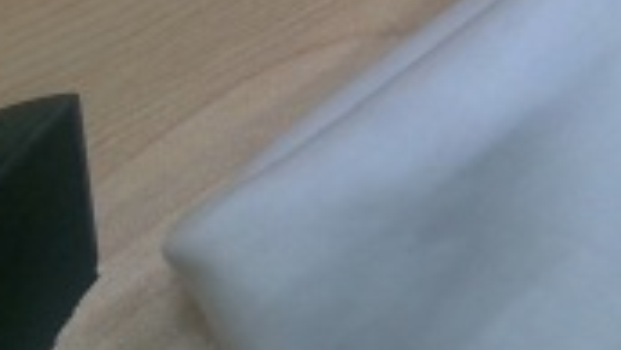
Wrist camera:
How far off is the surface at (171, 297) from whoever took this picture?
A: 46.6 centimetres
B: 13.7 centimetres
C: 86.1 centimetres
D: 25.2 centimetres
B: 13.7 centimetres
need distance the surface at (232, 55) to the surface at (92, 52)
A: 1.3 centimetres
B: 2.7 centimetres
B: 2.7 centimetres
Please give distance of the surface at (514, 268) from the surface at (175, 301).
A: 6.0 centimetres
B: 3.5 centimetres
A: 6.0 centimetres
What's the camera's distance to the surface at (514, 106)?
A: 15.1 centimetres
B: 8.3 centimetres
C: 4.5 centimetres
A: 15.1 centimetres
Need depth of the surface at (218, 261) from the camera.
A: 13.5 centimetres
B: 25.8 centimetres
A: 13.5 centimetres
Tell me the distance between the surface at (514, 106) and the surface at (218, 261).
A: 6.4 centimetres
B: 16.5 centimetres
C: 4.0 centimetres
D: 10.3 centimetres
A: 6.4 centimetres
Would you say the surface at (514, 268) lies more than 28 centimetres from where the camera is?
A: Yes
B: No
B: No
